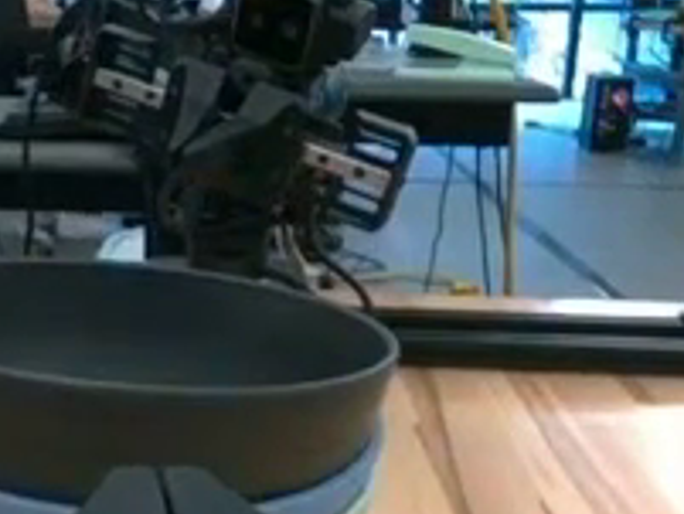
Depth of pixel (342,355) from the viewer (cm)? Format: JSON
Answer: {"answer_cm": 33.8}
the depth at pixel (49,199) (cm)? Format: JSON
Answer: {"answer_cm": 116.5}
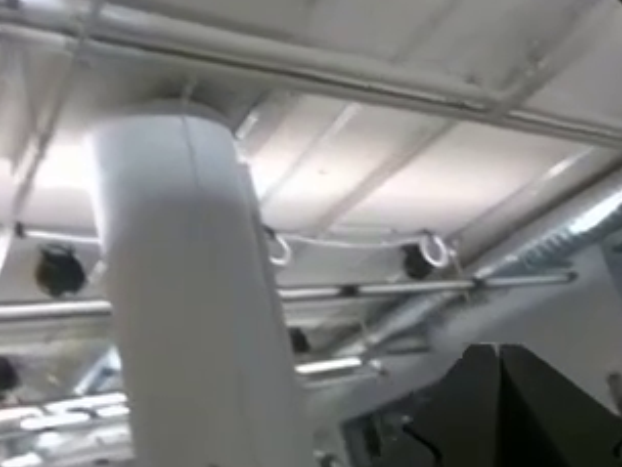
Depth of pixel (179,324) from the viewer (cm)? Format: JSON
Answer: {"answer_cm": 297.4}
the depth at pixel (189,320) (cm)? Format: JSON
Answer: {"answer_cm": 297.6}
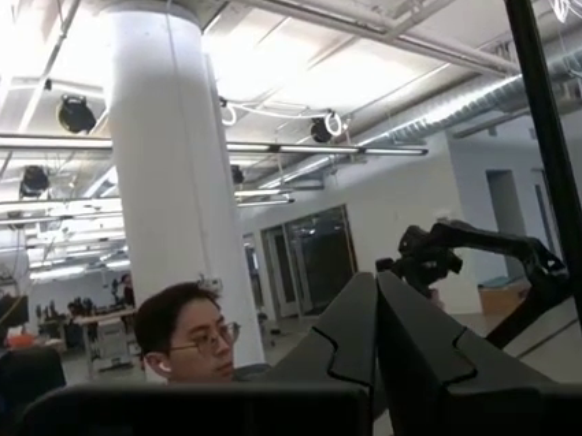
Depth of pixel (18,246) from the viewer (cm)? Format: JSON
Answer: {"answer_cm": 540.2}
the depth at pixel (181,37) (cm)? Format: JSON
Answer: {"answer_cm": 307.0}
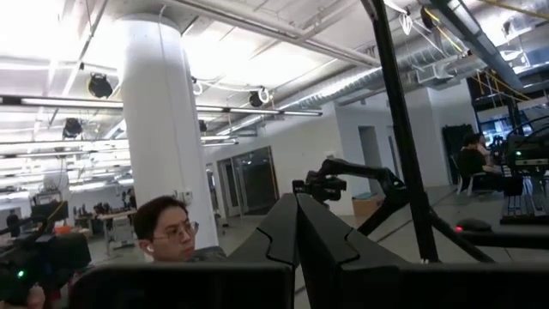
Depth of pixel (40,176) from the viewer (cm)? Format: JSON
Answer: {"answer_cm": 485.6}
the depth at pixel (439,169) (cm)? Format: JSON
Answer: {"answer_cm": 518.2}
